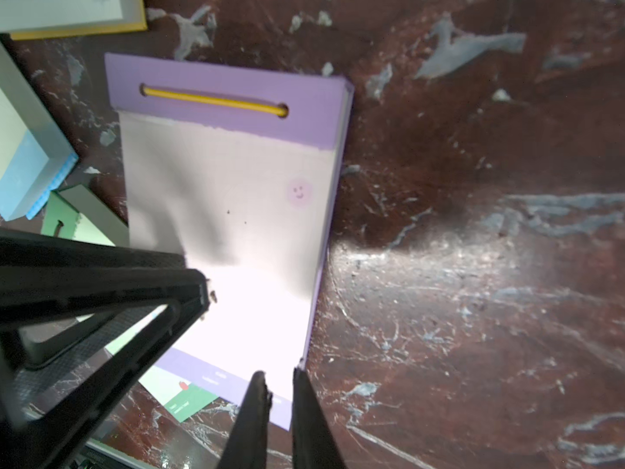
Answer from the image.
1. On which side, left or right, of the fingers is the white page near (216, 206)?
left
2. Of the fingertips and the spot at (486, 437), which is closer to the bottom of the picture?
the spot at (486, 437)
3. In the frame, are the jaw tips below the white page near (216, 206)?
yes
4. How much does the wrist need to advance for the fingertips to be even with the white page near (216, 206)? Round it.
~4 cm
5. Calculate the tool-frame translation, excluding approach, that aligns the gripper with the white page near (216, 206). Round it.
left 2 cm; up 4 cm
